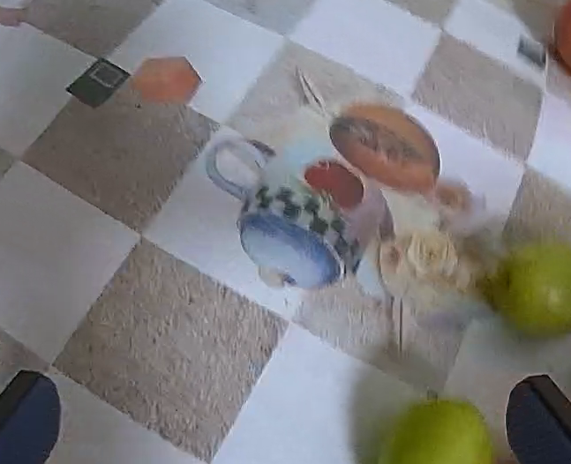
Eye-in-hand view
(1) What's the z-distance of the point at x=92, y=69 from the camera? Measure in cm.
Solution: Around 23.2 centimetres.
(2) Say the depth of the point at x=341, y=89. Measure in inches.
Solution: 9.7 inches.
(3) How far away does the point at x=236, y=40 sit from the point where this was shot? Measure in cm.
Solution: It's 25.1 centimetres away.
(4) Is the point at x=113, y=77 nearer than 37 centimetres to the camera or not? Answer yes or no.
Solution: Yes
